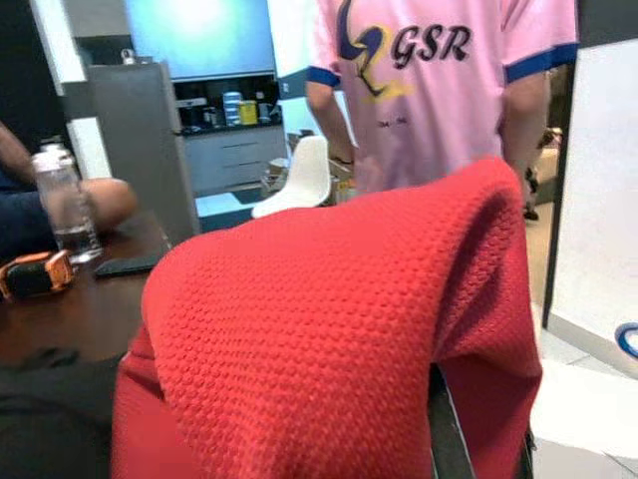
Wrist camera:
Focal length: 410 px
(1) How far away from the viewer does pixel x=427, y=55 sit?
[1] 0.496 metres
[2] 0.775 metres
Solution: 2
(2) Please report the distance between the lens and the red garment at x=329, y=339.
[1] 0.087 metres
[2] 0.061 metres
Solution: 2
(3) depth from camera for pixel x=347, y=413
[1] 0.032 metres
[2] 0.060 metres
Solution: 2
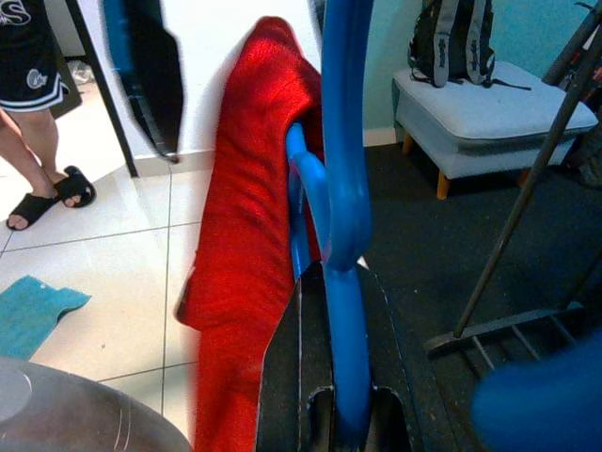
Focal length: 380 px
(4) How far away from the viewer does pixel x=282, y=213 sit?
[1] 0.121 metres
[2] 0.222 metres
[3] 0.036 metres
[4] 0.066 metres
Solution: 1
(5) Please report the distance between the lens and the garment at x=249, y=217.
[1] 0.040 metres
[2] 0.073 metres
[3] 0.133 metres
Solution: 3
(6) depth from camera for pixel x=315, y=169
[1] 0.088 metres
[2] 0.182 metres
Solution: 1
